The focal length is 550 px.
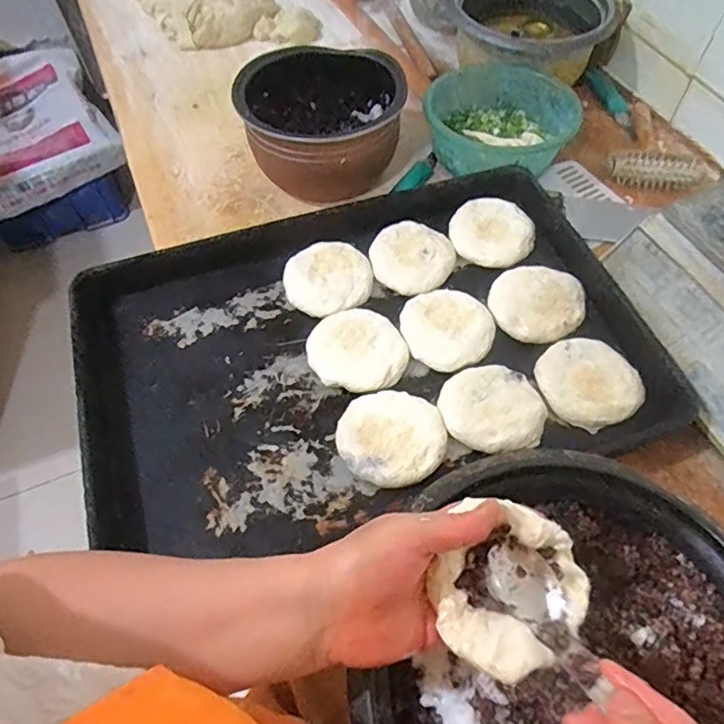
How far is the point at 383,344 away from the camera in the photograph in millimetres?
634

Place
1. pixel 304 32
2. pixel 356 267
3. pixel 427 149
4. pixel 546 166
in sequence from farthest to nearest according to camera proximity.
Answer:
pixel 304 32
pixel 427 149
pixel 546 166
pixel 356 267

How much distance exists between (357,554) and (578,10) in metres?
1.012

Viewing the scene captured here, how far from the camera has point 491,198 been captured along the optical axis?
2.479ft

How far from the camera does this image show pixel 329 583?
306 millimetres

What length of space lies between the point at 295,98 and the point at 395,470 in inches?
23.82

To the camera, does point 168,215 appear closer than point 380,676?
No

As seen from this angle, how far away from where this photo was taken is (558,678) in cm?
38.3

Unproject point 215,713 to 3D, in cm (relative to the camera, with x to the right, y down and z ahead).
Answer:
(-7.0, 16.8, 26.5)

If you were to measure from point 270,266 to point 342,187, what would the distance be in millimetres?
156

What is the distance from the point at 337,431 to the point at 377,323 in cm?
14.3

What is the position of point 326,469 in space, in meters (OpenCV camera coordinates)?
(-0.037, 0.111, 0.573)

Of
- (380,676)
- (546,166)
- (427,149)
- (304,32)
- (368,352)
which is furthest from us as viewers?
(304,32)

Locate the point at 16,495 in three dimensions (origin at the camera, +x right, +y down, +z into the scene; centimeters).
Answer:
(-95.0, 36.6, 152.2)

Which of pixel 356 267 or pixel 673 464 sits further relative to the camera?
pixel 356 267

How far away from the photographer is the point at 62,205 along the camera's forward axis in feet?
7.804

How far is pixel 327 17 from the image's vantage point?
1.112 meters

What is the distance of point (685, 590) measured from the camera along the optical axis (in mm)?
402

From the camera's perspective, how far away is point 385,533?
0.312 meters

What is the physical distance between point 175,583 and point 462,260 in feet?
1.740

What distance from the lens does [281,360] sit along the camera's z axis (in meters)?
0.649

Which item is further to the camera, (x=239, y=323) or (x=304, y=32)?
(x=304, y=32)

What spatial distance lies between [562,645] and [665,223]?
48.8 cm
